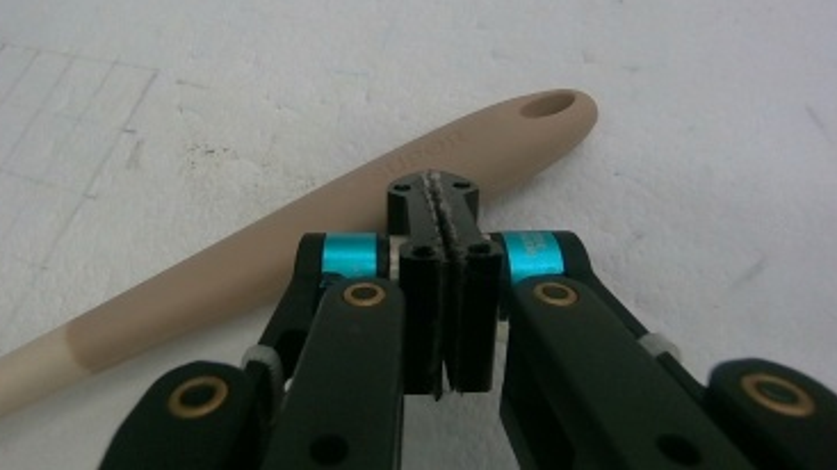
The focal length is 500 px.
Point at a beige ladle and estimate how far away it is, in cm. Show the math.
Position in the image: (270, 254)
Edge pixels: (223, 241), (254, 307)
Apparent size = sqrt((254 - 223)**2 + (307 - 241)**2) = 73 px
Actual size ~ 1.5 cm
Distance from the camera = focal length * actual size / apparent size = 500 * 1.5 / 73 = 10.3 cm
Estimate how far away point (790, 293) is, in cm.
10.1
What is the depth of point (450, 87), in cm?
13.9
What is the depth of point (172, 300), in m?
0.099
